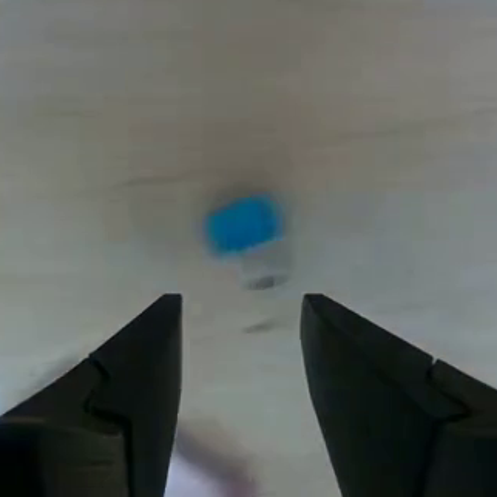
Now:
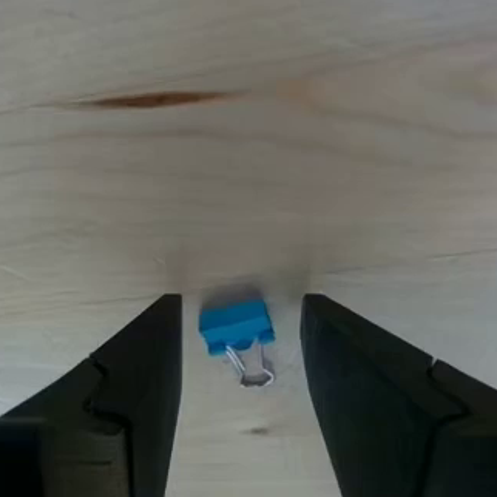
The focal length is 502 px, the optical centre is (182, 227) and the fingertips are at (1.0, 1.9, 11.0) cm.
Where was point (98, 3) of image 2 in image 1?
out of view
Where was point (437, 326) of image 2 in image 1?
[454, 198]
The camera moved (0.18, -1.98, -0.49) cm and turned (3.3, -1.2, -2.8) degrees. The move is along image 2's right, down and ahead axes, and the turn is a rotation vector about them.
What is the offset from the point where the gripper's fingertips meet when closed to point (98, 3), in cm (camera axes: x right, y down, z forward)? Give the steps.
Match in image 1: out of view, so can't triangulate
Estimated depth ≈ 9.0 cm
Right of the camera = (x - centre x) · depth / focal length = (98 - 182) · 9.0 / 502 = -1.5 cm
Down from the camera = (y - centre y) · depth / focal length = (3 - 227) · 9.0 / 502 = -4.0 cm
Offset = (right, down, depth) - fingertips = (-1.5, -4.0, 9.0) - (1.0, 1.9, 11.0) = (-2.5, -5.9, -2.0) cm
Between the fingers? no
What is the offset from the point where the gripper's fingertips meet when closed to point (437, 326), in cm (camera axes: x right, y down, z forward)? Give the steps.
Match in image 1: (454, 198)
Lens distortion: small
Corrected for the turn = (454, 198) rotated by (-3.3, 1.2, 2.8) degrees = (468, 240)
Disparity in y = 240 - 326 = -86 px
Pixels from centre = 240 - 227 = 13 px
Depth = (focal length · move down - pixels from centre · move ahead) / disparity = (502 · (-1.98) - 13 · (-0.49)) / (-86) = (-993.96 - (-6.37)) / (-86) = -987.59 / (-86) = 11.5 cm
Right of the camera = (x - centre x) · depth / focal length = (437 - 182) · 11.5 / 502 = 5.8 cm
Down from the camera = (y - centre y) · depth / focal length = (326 - 227) · 11.5 / 502 = 2.3 cm
Offset = (right, down, depth) - fingertips = (5.8, 2.3, 11.5) - (1.0, 1.9, 11.0) = (4.8, 0.4, 0.5) cm
Between the fingers? maybe
